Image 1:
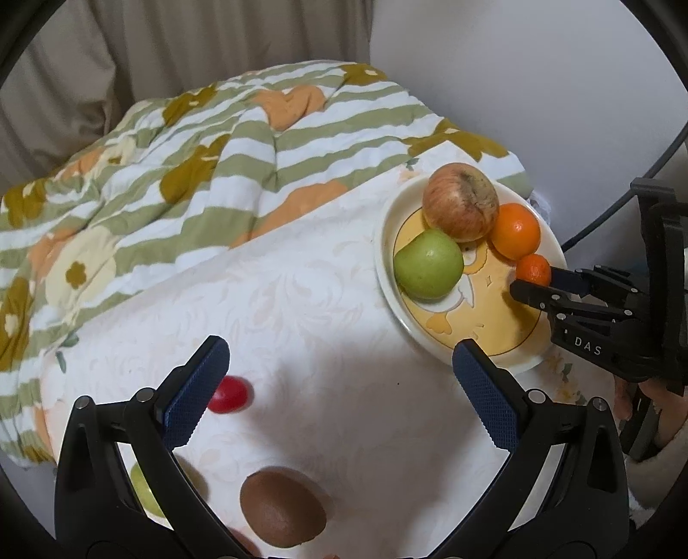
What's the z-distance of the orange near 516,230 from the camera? 20 centimeters
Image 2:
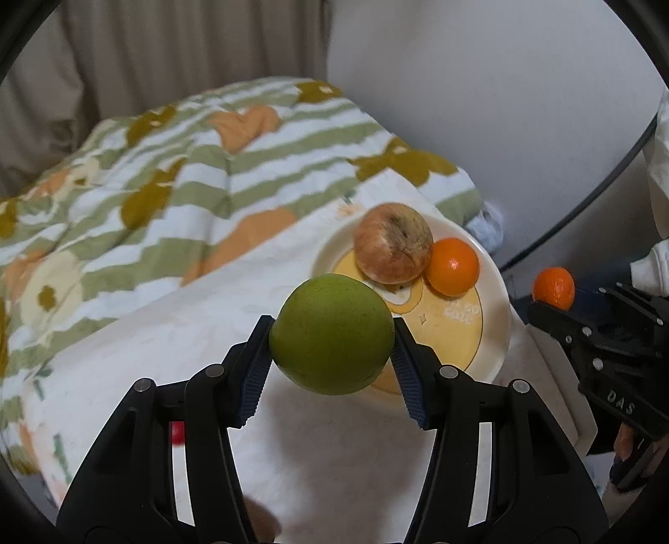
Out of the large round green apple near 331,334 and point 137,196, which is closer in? The large round green apple near 331,334
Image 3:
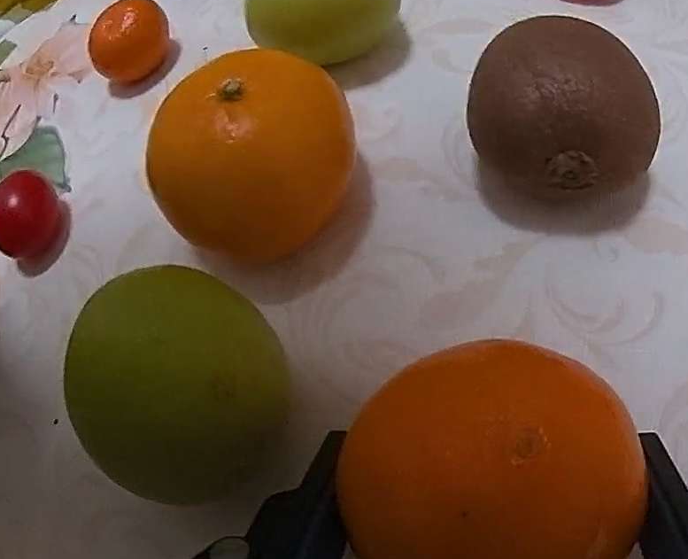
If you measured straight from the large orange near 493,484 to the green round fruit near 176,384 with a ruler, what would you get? 6 centimeters
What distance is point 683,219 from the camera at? 13 centimeters
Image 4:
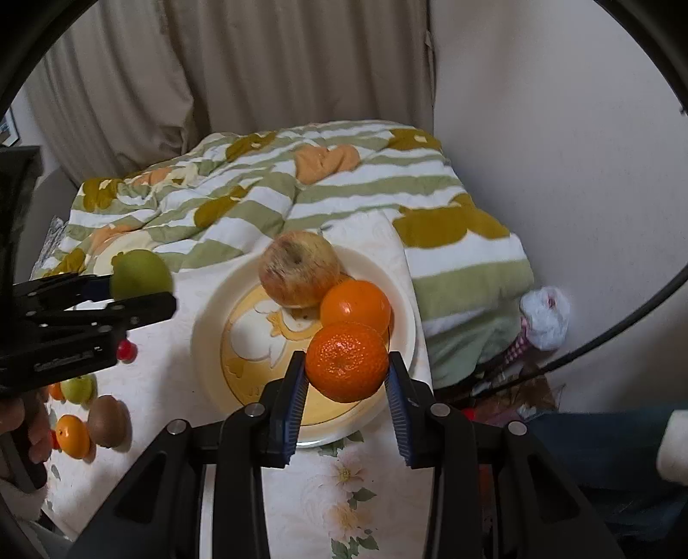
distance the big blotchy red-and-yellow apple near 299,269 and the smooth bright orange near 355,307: 6 centimeters
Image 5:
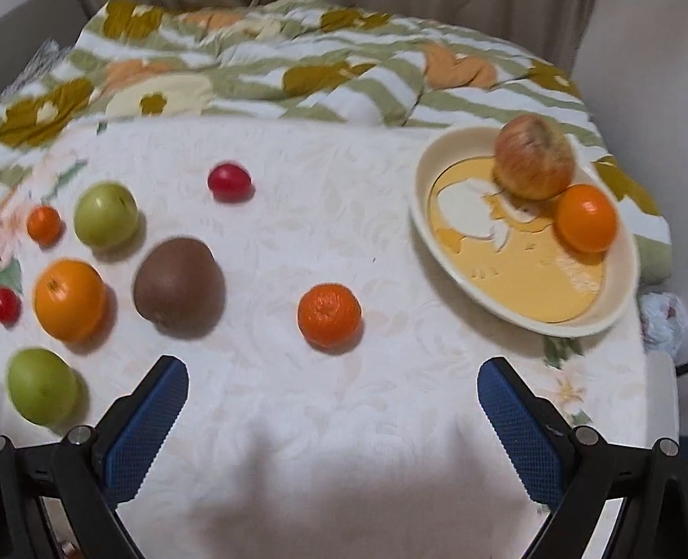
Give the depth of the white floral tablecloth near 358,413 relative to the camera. 18 centimeters
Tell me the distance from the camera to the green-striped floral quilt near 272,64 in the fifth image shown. 68 centimeters
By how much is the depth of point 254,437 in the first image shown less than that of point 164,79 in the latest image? 47 centimeters
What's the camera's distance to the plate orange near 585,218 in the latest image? 21 centimeters
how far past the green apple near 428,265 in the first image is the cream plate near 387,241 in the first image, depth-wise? 4 centimeters
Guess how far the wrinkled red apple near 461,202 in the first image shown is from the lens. 19 centimeters
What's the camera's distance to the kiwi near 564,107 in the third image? 12 centimeters
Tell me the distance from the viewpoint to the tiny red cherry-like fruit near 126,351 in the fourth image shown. 23 centimeters
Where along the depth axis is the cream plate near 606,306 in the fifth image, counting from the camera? 20 centimeters
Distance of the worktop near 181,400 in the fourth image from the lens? 21 centimeters
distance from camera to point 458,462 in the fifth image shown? 17 centimeters
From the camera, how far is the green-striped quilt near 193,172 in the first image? 50 centimeters
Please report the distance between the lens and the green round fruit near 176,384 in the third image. 10 centimeters
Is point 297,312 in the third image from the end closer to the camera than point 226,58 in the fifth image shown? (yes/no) Yes
